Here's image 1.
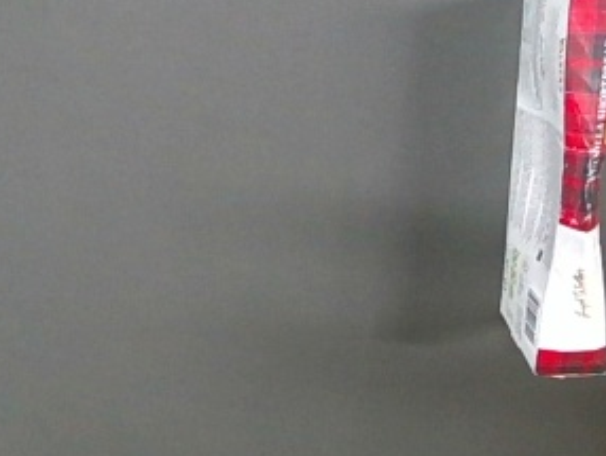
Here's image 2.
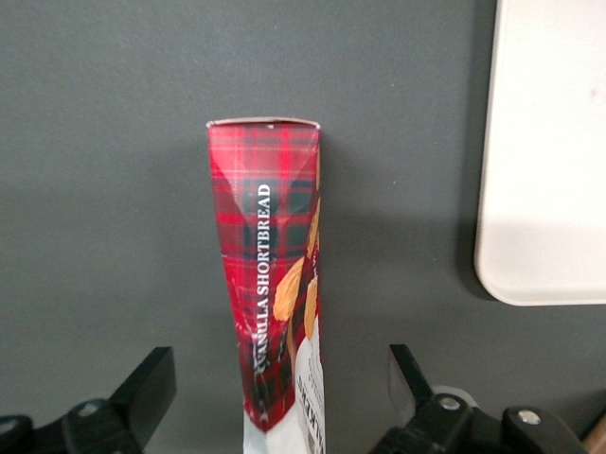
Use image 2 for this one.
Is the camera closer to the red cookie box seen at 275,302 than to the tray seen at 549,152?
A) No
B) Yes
B
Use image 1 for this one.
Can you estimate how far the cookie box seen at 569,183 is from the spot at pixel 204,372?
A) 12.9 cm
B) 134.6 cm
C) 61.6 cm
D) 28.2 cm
D
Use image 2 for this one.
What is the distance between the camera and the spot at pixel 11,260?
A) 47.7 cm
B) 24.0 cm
B
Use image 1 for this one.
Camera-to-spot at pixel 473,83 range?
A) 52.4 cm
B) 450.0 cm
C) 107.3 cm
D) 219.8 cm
A
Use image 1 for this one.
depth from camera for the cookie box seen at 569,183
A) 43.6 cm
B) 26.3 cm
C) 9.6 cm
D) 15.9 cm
A
